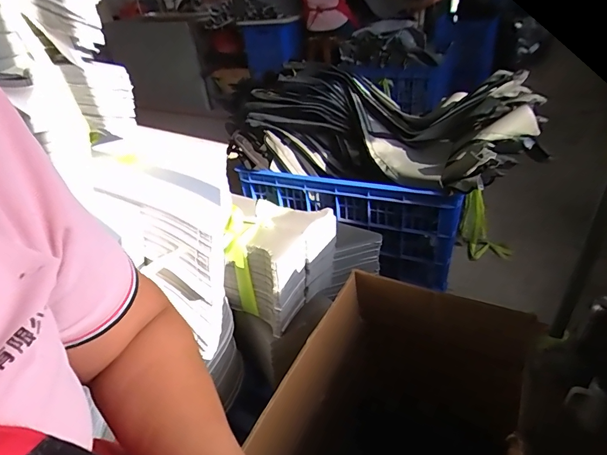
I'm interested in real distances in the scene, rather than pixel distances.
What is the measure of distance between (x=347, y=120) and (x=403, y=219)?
418mm

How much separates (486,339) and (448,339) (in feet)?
0.270

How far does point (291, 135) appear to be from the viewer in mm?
1478

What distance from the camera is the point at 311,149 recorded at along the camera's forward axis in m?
1.477

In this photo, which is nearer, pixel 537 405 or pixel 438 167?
pixel 537 405

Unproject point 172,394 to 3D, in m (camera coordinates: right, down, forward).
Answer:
(-0.089, 0.114, 0.263)

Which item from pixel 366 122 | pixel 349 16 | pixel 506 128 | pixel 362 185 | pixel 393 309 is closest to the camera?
pixel 393 309

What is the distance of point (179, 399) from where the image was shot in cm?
26.3

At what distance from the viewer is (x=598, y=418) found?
783mm

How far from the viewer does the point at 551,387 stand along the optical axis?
2.838 ft

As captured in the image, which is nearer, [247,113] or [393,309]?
[393,309]

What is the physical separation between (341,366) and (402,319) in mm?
261

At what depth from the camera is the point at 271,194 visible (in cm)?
148.8

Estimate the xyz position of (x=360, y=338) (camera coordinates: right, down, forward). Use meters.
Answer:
(0.141, 0.275, 0.962)

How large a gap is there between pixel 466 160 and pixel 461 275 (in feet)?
1.982

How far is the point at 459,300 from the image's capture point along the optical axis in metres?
0.729

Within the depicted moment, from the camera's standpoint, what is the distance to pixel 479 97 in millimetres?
1337

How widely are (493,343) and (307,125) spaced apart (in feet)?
3.231

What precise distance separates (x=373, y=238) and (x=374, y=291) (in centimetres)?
38.4

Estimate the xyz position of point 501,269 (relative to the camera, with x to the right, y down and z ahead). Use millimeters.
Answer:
(789, 168, 1542)

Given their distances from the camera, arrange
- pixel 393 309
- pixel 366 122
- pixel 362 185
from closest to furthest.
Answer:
pixel 393 309, pixel 362 185, pixel 366 122

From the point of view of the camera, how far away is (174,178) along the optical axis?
736mm

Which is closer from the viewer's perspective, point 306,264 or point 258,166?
point 306,264
